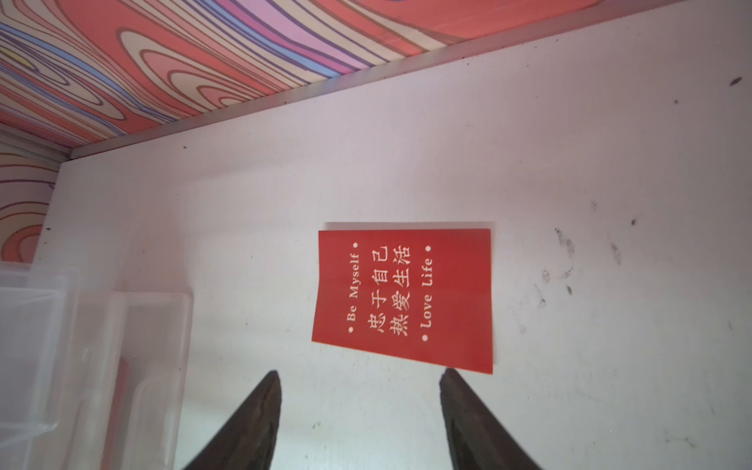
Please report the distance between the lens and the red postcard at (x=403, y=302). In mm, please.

around 214 mm

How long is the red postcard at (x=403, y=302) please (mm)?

around 145 mm

